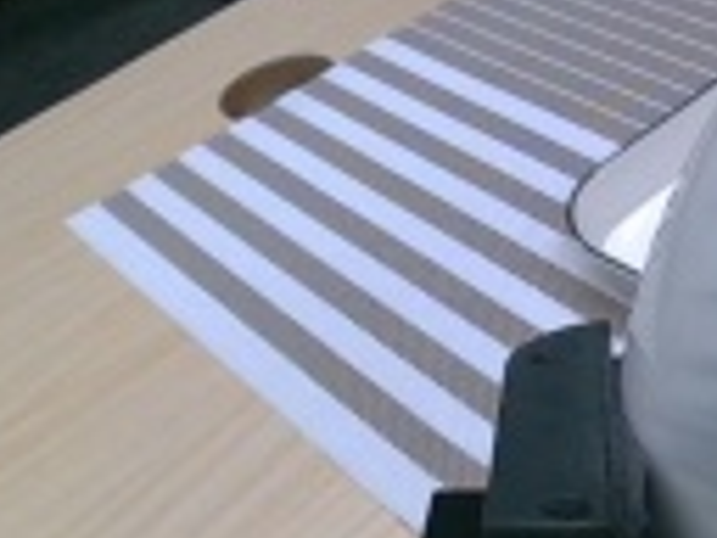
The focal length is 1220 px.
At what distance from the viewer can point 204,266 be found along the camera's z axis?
0.433 m

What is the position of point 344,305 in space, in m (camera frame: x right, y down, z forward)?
(-0.003, 0.012, 0.394)

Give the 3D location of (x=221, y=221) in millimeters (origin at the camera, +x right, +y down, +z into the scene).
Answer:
(-46, -16, 453)

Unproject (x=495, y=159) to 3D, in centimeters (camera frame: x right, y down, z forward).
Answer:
(5.0, -3.8, 43.2)

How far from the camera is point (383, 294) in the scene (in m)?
0.391

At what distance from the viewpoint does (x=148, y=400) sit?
0.387m

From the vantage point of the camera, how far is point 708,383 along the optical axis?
3.14 inches

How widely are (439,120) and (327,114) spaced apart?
0.050 m

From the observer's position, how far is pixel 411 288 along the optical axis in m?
0.391

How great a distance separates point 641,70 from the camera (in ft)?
1.477

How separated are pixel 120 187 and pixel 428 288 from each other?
155 millimetres

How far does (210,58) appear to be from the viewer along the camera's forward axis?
1.819ft

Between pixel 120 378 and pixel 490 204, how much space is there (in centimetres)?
13.1

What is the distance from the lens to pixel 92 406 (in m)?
0.392

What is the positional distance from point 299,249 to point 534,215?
8.1 centimetres

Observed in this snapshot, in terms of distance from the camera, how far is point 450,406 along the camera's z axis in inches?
13.55
